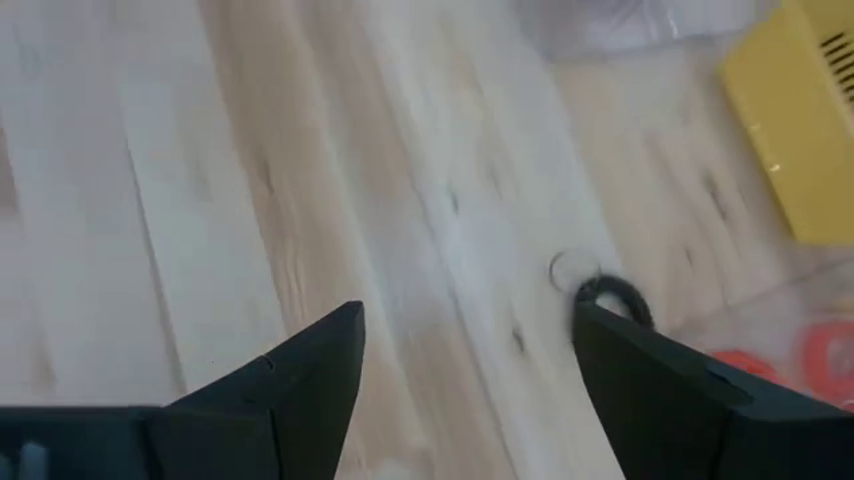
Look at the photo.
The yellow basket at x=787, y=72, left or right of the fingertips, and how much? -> right: 0.19 metres
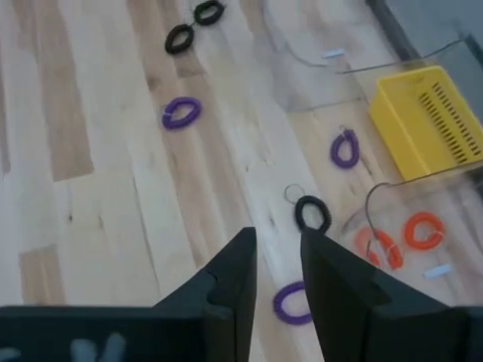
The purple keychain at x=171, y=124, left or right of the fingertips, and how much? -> left: 0.11 metres
